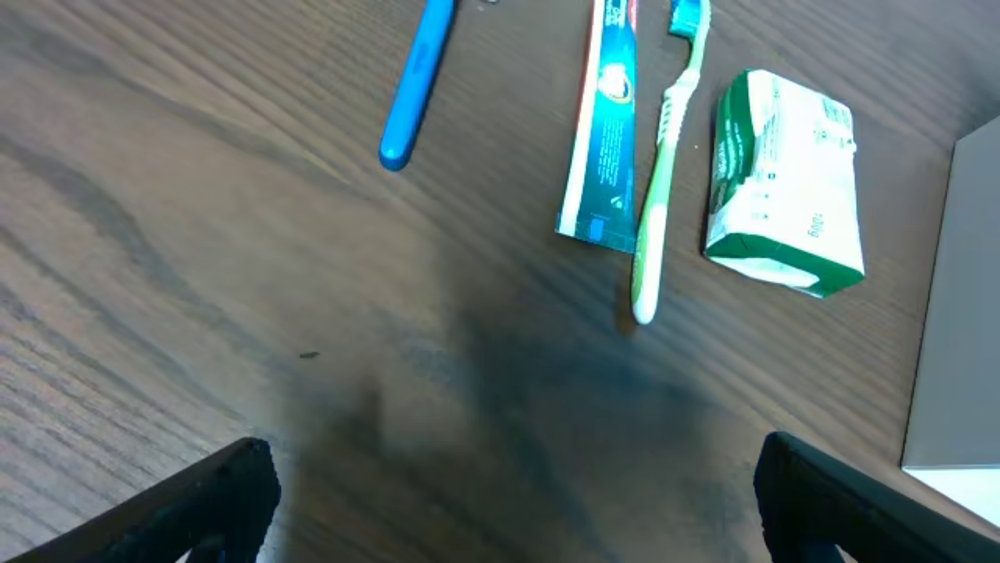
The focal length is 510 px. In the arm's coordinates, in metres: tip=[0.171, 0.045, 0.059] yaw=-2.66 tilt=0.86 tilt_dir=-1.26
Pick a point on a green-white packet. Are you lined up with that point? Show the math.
Green-white packet: at (783, 236)
Going straight down, the gripper lands at: (453, 473)
Offset right in the image ≈ 0.113 m
Offset up in the image ≈ 0.081 m
Image right, in the arm's axes = (cos(yaw), sin(yaw)) = (cos(-2.66), sin(-2.66)) = (-0.886, -0.463)
Image up, in the arm's axes = (-sin(yaw), cos(yaw)) = (0.463, -0.886)
Move = offset right · image right + offset up · image up = 0.113 · (-0.886, -0.463) + 0.081 · (0.463, -0.886) = (-0.063, -0.124) m
Target = tip + move = (0.171, 0.045) + (-0.063, -0.124) = (0.108, -0.079) m
Length of the move = √((-0.063)² + (-0.124)²) = 0.139 m
Lined up (within 0.02 m)? 0.139 ≥ 0.02, so no
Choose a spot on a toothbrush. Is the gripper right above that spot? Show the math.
Toothbrush: at (647, 244)
Going straight down, the gripper lands at: (453, 473)
Offset right in the image ≈ 0.071 m
Offset up in the image ≈ 0.084 m
Image right, in the arm's axes = (cos(yaw), sin(yaw)) = (cos(-2.66), sin(-2.66)) = (-0.886, -0.463)
Image up, in the arm's axes = (-sin(yaw), cos(yaw)) = (0.463, -0.886)
Move = offset right · image right + offset up · image up = 0.071 · (-0.886, -0.463) + 0.084 · (0.463, -0.886) = (-0.024, -0.107) m
Target = tip + move = (0.171, 0.045) + (-0.024, -0.107) = (0.147, -0.062) m
Length of the move = √((-0.024)² + (-0.107)²) = 0.110 m
Lined up (within 0.02 m)? 0.110 ≥ 0.02, so no
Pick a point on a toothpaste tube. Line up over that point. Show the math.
Toothpaste tube: at (599, 202)
Going straight down, the gripper lands at: (453, 473)
Offset right in the image ≈ 0.052 m
Offset up in the image ≈ 0.100 m
Image right, in the arm's axes = (cos(yaw), sin(yaw)) = (cos(-2.66), sin(-2.66)) = (-0.886, -0.463)
Image up, in the arm's axes = (-sin(yaw), cos(yaw)) = (0.463, -0.886)
Move = offset right · image right + offset up · image up = 0.052 · (-0.886, -0.463) + 0.100 · (0.463, -0.886) = (0.000, -0.113) m
Target = tip + move = (0.171, 0.045) + (0.000, -0.113) = (0.171, -0.068) m
Length of the move = √(0.000² + (-0.113)²) = 0.113 m
Lined up before moving (within 0.02 m)? 0.113 ≥ 0.02, so no
